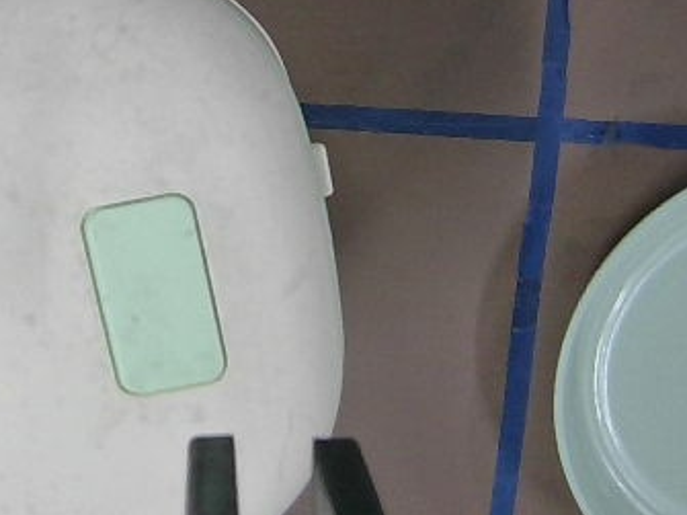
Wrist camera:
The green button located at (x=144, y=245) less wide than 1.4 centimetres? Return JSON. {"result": false}
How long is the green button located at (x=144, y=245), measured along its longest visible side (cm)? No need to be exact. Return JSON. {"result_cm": 4}
